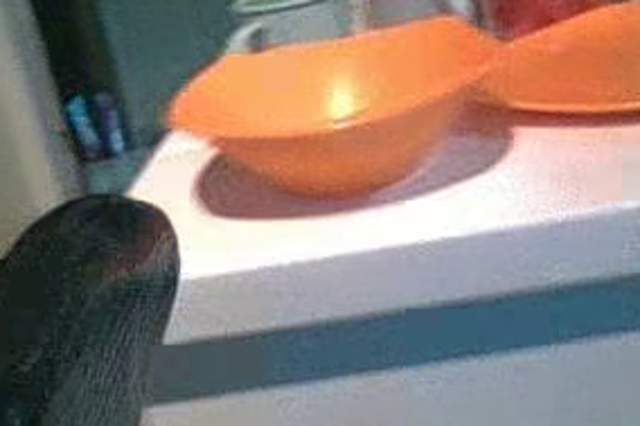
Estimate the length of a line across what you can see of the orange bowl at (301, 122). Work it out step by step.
Actual size ≈ 12.8 cm
Endpoints: (209, 139), (473, 92)
Size in pixels = sqrt((473 - 209)^2 + (139 - 92)^2) = 268 px
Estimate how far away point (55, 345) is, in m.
0.069
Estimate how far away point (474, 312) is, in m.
0.438
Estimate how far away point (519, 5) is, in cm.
69.9
